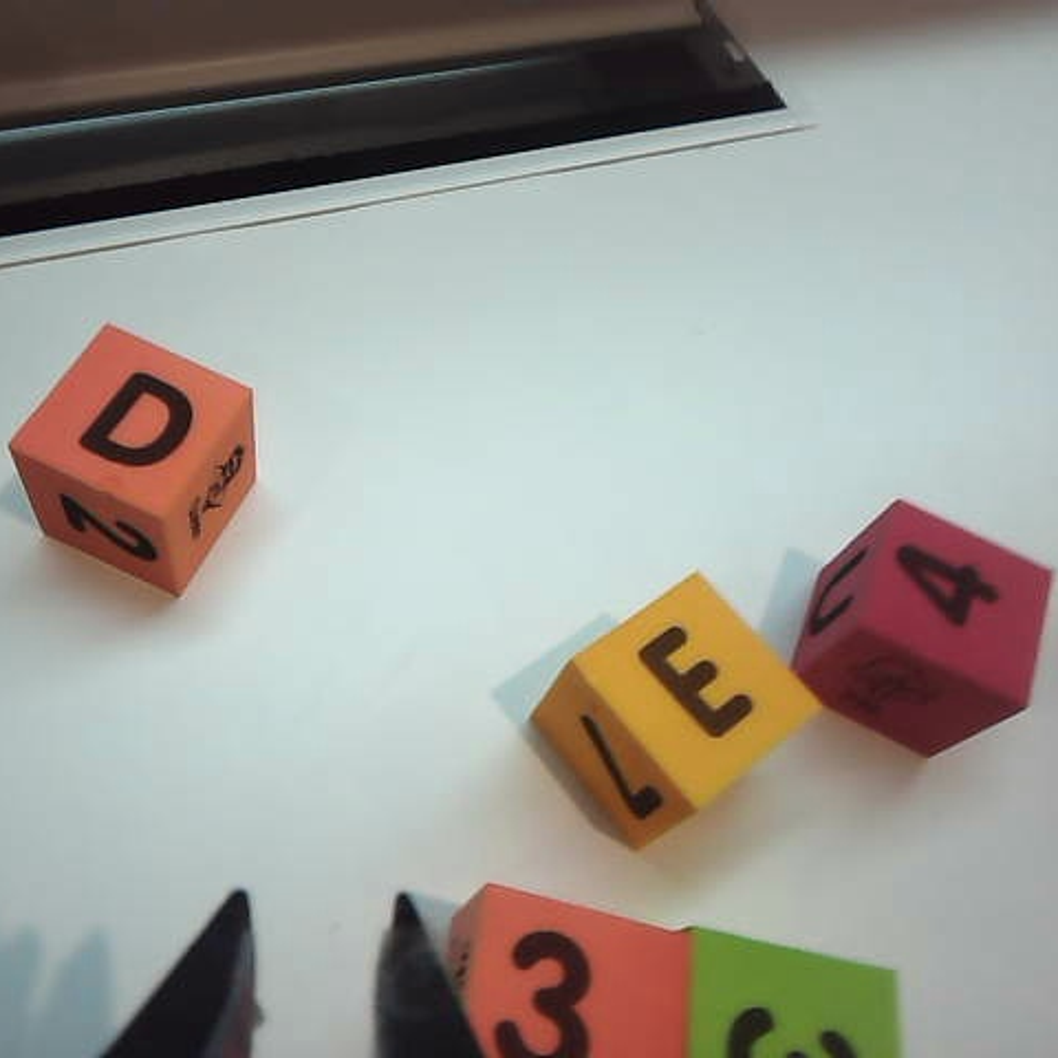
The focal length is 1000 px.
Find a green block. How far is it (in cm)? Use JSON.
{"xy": [768, 1001], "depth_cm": 23.3}
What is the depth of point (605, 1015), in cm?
22.7
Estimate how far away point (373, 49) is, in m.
0.465
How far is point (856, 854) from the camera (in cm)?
30.5
